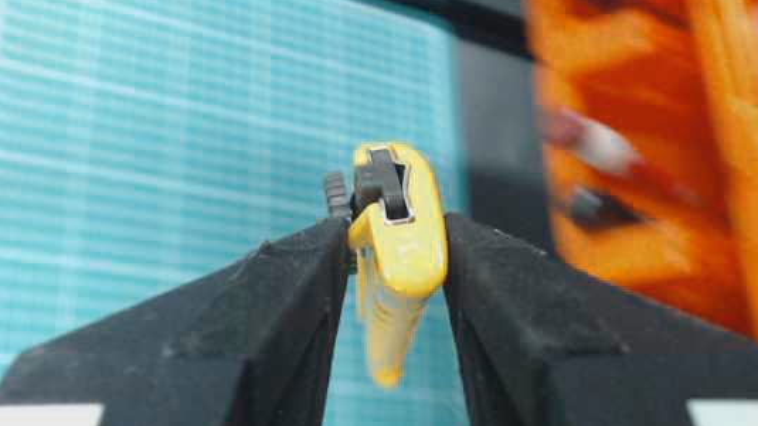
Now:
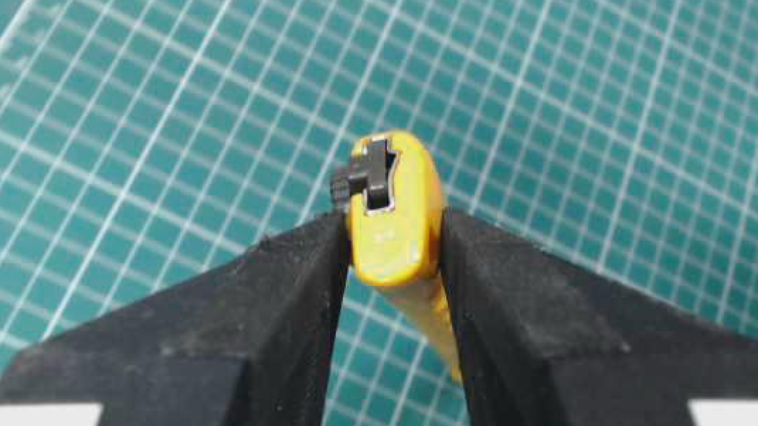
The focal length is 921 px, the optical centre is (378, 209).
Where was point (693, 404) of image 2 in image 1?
on the gripper
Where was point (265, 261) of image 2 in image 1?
on the gripper
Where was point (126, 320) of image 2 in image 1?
on the gripper
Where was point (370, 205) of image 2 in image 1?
moved
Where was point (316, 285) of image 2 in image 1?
on the gripper
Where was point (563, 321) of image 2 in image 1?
on the gripper
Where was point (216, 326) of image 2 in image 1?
on the gripper
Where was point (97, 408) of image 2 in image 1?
on the gripper
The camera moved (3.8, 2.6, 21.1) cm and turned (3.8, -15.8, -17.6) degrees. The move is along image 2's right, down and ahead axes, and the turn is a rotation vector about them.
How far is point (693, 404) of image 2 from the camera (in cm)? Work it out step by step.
Match in image 1: it moves with the camera, so can't triangulate
Depth by eye ≈ 8.1 cm
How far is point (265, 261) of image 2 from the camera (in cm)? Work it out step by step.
Match in image 1: it moves with the camera, so can't triangulate
Depth by eye ≈ 11.6 cm
